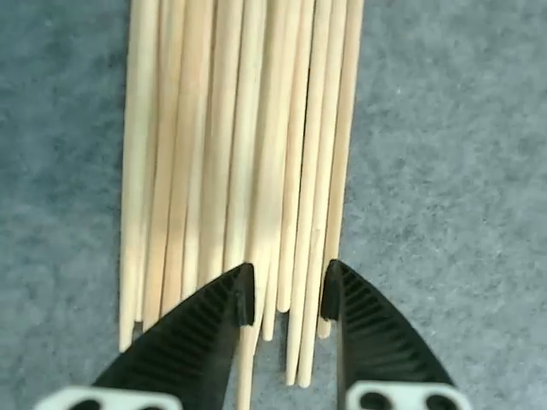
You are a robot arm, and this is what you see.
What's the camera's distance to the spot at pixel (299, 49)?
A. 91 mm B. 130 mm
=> B
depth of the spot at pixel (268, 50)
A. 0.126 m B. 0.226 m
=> A
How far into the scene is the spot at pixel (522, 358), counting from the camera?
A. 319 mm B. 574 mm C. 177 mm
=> C
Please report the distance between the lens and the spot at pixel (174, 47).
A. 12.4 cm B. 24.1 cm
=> A
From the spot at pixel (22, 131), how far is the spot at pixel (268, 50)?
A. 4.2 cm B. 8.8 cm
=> B
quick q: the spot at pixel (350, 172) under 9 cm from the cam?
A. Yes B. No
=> B
